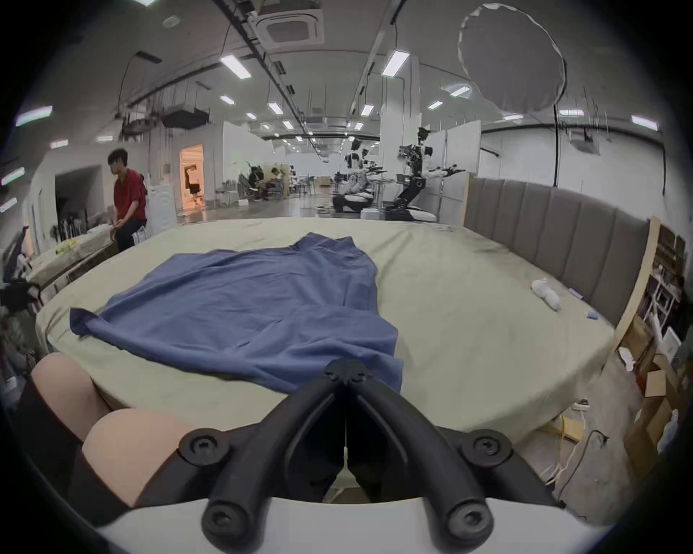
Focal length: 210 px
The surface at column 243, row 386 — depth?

19.9 centimeters

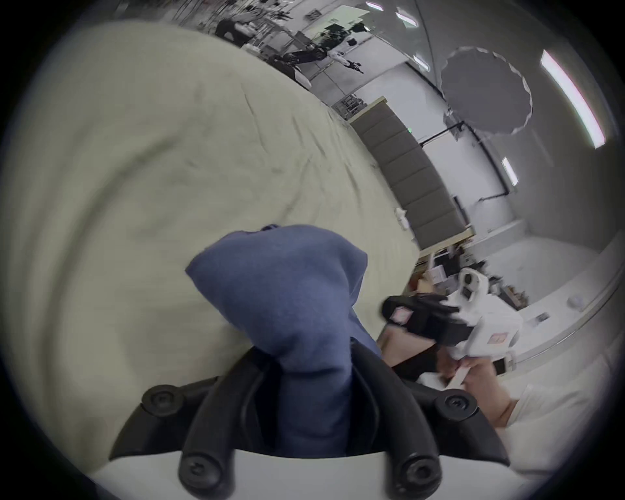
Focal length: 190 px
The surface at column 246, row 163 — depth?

22.6 centimeters

